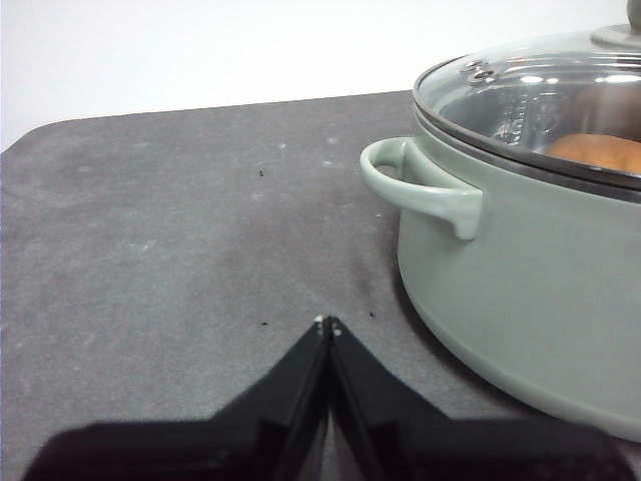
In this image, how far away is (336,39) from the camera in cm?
71.8

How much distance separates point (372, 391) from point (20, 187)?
56.7cm

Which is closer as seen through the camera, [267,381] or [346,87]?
[267,381]

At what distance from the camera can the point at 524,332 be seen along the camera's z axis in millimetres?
203

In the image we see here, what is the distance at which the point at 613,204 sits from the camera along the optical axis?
15.8 cm

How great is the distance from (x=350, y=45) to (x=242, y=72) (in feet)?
0.58

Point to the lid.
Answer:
(541,95)

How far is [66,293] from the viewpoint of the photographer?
351 mm

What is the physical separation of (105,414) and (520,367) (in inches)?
8.77

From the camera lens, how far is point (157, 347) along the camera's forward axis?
29.8cm

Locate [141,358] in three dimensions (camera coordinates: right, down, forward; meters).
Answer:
(-0.118, 0.074, 0.290)

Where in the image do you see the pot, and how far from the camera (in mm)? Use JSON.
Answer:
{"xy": [521, 272], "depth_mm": 192}

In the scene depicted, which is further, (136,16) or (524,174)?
(136,16)

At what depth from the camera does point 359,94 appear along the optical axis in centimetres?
73.7

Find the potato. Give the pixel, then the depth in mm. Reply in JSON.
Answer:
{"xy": [601, 152], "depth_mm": 284}

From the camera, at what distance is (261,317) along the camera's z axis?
0.32 metres

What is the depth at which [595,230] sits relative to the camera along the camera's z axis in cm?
16.5

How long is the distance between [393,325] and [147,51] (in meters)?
0.60

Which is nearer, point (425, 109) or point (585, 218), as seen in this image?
point (585, 218)

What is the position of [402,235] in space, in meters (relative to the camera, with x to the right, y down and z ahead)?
(0.046, -0.003, 0.283)
